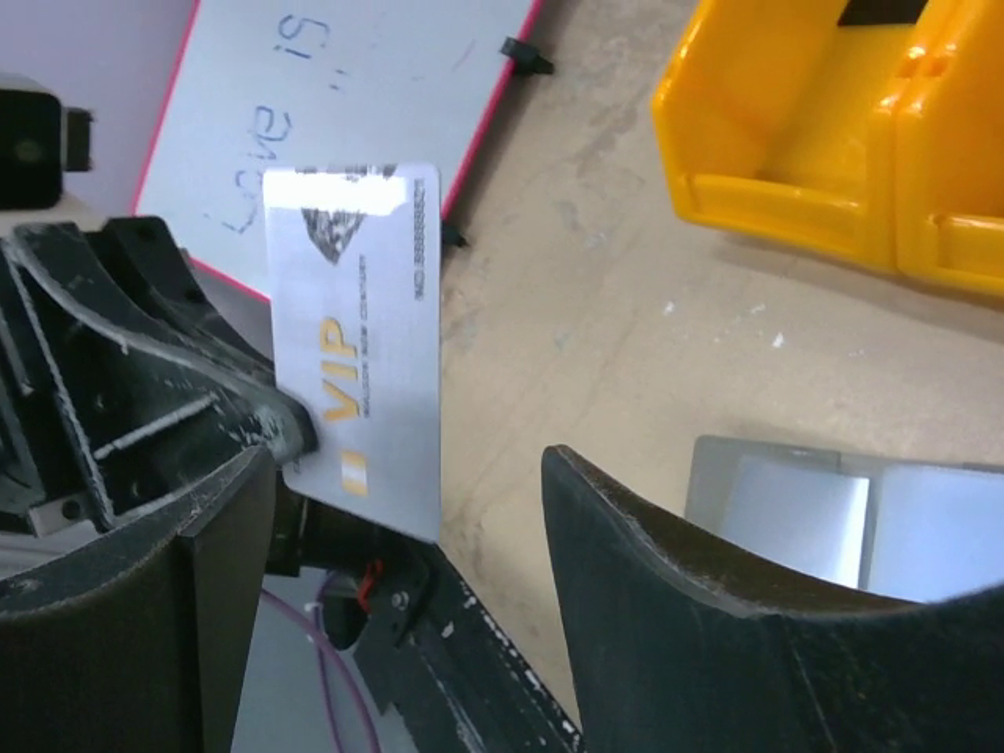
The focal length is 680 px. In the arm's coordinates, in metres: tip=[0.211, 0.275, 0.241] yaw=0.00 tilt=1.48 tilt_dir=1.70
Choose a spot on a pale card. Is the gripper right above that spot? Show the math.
Pale card: pixel (356, 361)
Spot straight below the gripper: (430, 463)
Gap right in the image ≈ -0.007 m
Gap up in the image ≈ 0.025 m
Image right, in the arm's axes = (cos(yaw), sin(yaw)) = (cos(0.00), sin(0.00)) = (1.000, 0.000)
Image up, in the arm's axes = (-sin(yaw), cos(yaw)) = (0.000, 1.000)
Move = gap right × image right + gap up × image up = -0.007 × (1.000, 0.000) + 0.025 × (0.000, 1.000) = (-0.007, 0.025) m
Goal = tip + move = (0.211, 0.275) + (-0.007, 0.025) = (0.204, 0.300) m
Length of the move = √((-0.007)² + 0.025²) = 0.026 m
Lined up (within 0.02 m)? 0.026 ≥ 0.02, so no
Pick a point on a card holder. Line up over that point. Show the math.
Card holder: pixel (866, 502)
Spot straight below the gripper: (430, 463)
Gap right in the image ≈ 0.004 m
Gap up in the image ≈ 0.033 m (measured in the arm's xy plane; from this camera angle, the point appears below the landing spot)
Image right, in the arm's axes = (cos(yaw), sin(yaw)) = (cos(0.00), sin(0.00)) = (1.000, 0.000)
Image up, in the arm's axes = (-sin(yaw), cos(yaw)) = (0.000, 1.000)
Move = gap right × image right + gap up × image up = 0.004 × (1.000, 0.000) + 0.033 × (0.000, 1.000) = (0.004, 0.033) m
Goal = tip + move = (0.211, 0.275) + (0.004, 0.033) = (0.215, 0.308) m
Length of the move = √(0.004² + 0.033²) = 0.033 m
Lined up already (within 0.02 m)? 0.033 ≥ 0.02, so no
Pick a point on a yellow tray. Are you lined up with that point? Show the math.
Yellow tray: pixel (803, 204)
Spot straight below the gripper: (430, 463)
Gap right in the image ≈ 0.034 m
Gap up in the image ≈ 0.149 m
Image right, in the arm's axes = (cos(yaw), sin(yaw)) = (cos(0.00), sin(0.00)) = (1.000, 0.000)
Image up, in the arm's axes = (-sin(yaw), cos(yaw)) = (0.000, 1.000)
Move = gap right × image right + gap up × image up = 0.034 × (1.000, 0.000) + 0.149 × (0.000, 1.000) = (0.034, 0.149) m
Goal = tip + move = (0.211, 0.275) + (0.034, 0.149) = (0.245, 0.424) m
Length of the move = √(0.034² + 0.149²) = 0.153 m
Lined up (within 0.02 m)? 0.153 ≥ 0.02, so no
